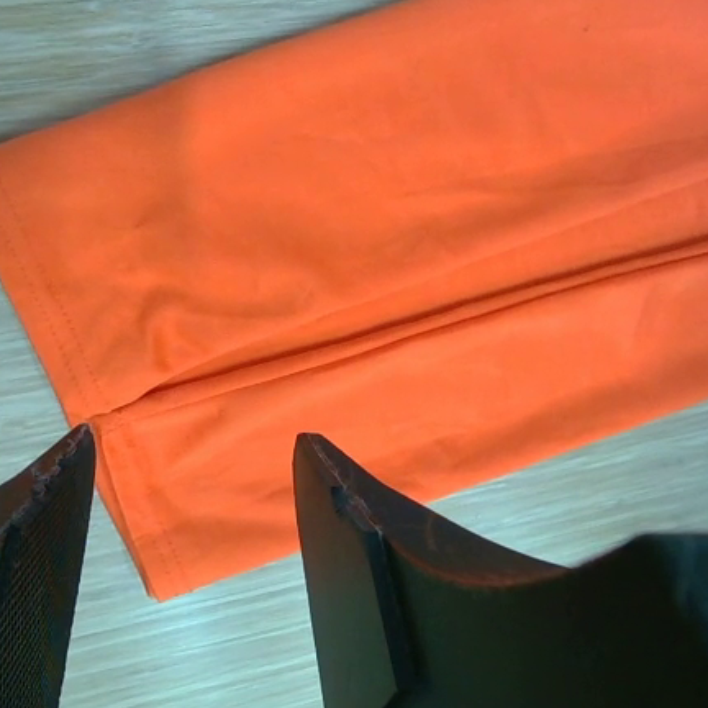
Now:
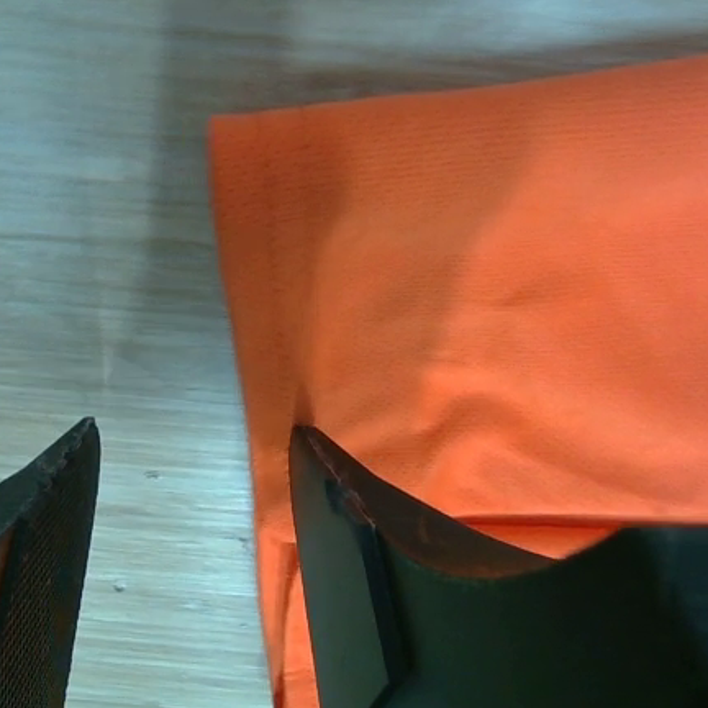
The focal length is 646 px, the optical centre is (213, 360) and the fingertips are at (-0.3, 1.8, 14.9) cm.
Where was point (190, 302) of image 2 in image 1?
out of view
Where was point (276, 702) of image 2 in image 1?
[138, 568]
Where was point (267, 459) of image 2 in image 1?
[56, 370]
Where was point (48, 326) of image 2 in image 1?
out of view
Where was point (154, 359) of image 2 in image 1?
out of view
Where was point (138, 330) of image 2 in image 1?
out of view
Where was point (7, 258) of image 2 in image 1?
out of view
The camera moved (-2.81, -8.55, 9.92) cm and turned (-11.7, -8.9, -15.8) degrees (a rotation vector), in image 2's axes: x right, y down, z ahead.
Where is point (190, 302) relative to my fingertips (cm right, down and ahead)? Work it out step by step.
Match in image 1: out of view, so can't triangulate
Depth ≈ 13.7 cm
Right of the camera = (x − centre x) × depth / focal length = (190 − 213) × 13.7 / 646 = -0.5 cm
Down from the camera = (y − centre y) × depth / focal length = (302 − 360) × 13.7 / 646 = -1.2 cm
From the fingertips = (right, down, depth) − fingertips = (-0.5, -1.2, 13.7) − (-0.3, 1.8, 14.9) = (-0.2, -3.0, -1.2) cm
If I closed now, would that point be between the fingertips? no
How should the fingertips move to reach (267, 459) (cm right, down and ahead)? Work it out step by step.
Match in image 1: (56, 370)
Lens distortion: small
Corrected for the turn = (56, 370) rotated by (11.7, 8.9, 15.8) degrees = (177, 210)
Disparity in y = 210 − 459 = -249 px
Pixels from centre = 210 − 360 = -150 px
Depth = (focal length × move down − pixels from centre × move ahead) / disparity = (646 × (-8.55) − (-150) × 9.92) / (-249) = (-5523.3 − (-1488)) / (-249) = -4035.3 / (-249) = 16.2 cm
Right of the camera = (x − centre x) × depth / focal length = (267 − 213) × 16.2 / 646 = 1.4 cm
Down from the camera = (y − centre y) × depth / focal length = (459 − 360) × 16.2 / 646 = 2.5 cm
From the fingertips = (right, down, depth) − fingertips = (1.4, 2.5, 16.2) − (-0.3, 1.8, 14.9) = (1.7, 0.7, 1.3) cm
If I closed now, would that point be between the fingertips? maybe
